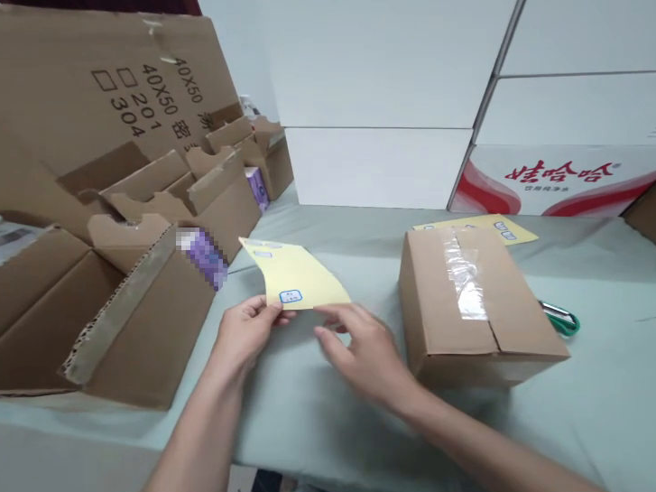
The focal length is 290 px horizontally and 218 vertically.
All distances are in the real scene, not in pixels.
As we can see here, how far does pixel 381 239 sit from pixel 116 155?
1.549ft

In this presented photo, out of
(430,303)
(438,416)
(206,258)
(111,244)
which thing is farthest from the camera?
(206,258)

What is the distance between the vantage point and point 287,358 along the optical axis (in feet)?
1.160

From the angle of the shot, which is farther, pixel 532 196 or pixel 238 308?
pixel 532 196

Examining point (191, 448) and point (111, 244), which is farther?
point (111, 244)

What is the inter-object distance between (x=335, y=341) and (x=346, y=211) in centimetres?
48.1

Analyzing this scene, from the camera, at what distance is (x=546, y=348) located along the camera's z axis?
0.219m

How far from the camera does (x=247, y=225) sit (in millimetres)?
607

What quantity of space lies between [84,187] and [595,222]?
0.895 m

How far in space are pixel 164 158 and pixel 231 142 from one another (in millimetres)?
212

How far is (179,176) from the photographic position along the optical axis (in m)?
0.548

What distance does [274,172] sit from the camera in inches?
27.33

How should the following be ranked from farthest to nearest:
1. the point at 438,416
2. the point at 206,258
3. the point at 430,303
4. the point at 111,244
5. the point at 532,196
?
the point at 532,196 → the point at 206,258 → the point at 111,244 → the point at 430,303 → the point at 438,416

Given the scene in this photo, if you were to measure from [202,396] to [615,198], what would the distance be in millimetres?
809

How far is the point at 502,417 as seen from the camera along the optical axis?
29.2 cm

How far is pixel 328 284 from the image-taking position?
0.402 meters

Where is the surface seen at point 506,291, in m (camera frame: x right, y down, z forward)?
(0.172, 0.058, 0.268)

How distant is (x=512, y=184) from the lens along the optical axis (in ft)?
1.846

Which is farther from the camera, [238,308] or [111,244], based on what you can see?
[111,244]

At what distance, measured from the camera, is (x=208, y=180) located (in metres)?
0.429

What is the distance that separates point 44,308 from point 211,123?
55.2 centimetres

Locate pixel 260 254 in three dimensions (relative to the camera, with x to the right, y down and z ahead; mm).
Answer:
(-102, 19, 434)

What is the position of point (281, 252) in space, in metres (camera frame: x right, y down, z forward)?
(-0.074, 0.015, 0.459)
